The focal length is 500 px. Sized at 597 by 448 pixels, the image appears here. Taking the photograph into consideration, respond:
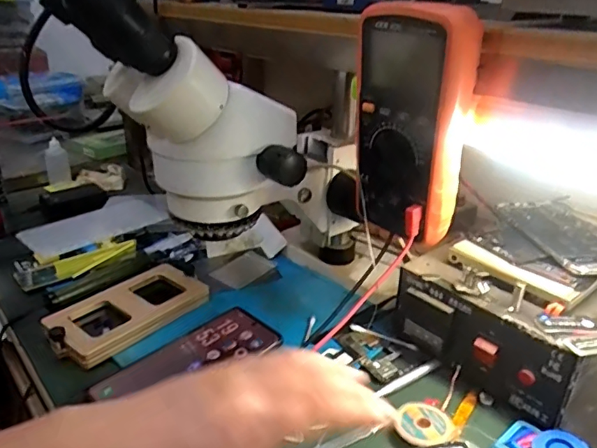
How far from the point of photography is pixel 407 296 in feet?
1.571

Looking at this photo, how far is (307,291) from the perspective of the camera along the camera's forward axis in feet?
1.948

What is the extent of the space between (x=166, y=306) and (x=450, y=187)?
314 millimetres

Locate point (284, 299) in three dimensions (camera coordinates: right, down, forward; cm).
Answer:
(-1.7, 8.8, 58.7)

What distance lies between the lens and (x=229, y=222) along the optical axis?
46.0 centimetres

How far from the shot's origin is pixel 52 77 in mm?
1027

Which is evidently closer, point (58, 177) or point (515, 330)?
point (515, 330)

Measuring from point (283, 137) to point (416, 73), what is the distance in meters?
0.134

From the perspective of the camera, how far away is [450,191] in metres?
0.399

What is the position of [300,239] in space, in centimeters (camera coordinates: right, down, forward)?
(0.2, 2.1, 68.4)

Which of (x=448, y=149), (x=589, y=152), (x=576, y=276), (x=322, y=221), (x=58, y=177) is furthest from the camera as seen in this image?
(x=58, y=177)

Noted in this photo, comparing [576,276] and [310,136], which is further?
[310,136]

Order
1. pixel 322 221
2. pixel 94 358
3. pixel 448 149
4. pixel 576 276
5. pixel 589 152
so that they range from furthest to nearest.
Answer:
pixel 589 152 > pixel 322 221 > pixel 94 358 > pixel 576 276 > pixel 448 149

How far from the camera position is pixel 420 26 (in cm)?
34.3

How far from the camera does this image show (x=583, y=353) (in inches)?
14.14

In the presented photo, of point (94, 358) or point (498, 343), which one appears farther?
point (94, 358)

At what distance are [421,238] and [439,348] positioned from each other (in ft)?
0.381

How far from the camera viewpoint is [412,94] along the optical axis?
0.366 m

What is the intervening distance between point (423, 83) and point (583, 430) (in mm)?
295

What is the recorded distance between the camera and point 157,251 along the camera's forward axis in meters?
0.639

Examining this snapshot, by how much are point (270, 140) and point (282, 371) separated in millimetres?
208

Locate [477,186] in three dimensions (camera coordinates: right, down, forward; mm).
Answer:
(236, -49, 665)

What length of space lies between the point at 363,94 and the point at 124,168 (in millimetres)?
661
